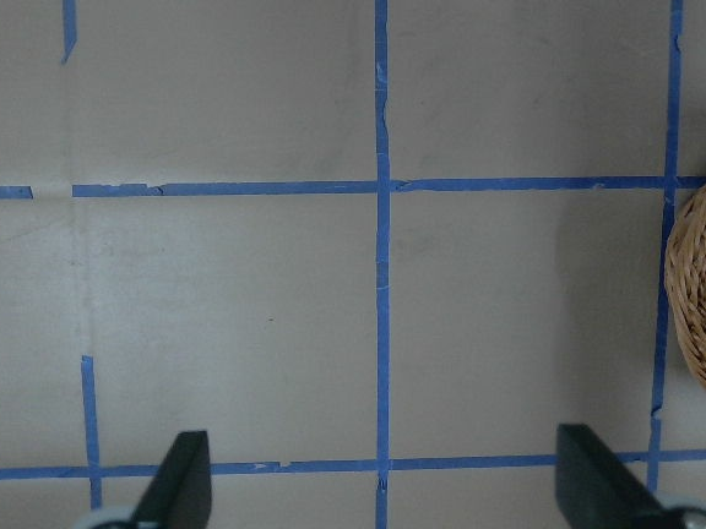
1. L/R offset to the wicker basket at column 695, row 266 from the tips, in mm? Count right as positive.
239
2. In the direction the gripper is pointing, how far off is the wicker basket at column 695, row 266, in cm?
24.6
